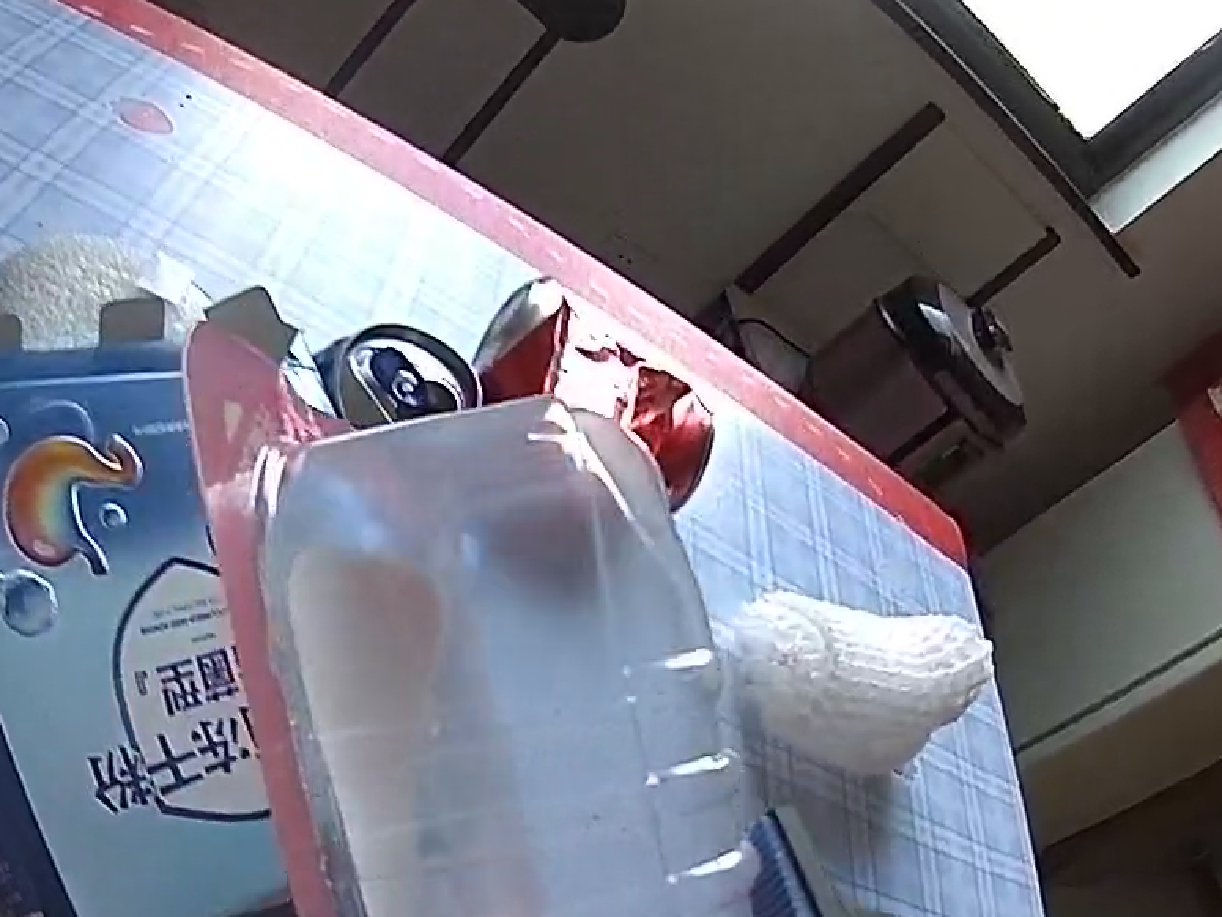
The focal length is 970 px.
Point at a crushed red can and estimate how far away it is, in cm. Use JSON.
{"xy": [610, 374], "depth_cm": 38.7}
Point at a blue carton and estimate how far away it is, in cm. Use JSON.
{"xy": [60, 596], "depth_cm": 18.8}
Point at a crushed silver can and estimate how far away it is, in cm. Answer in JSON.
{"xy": [405, 369], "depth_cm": 31.7}
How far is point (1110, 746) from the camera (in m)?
1.560
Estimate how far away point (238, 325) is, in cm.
27.2
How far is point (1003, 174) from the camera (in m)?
1.293
